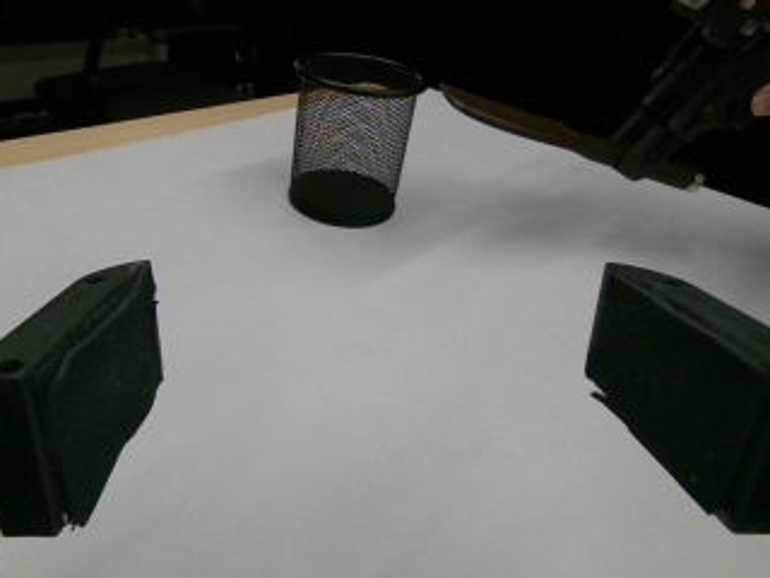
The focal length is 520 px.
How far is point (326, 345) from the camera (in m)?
0.274
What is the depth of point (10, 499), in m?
0.068
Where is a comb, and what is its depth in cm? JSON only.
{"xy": [530, 124], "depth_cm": 36.6}
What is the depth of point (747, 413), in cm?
7.0
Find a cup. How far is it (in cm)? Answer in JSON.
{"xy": [350, 138], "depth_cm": 33.6}
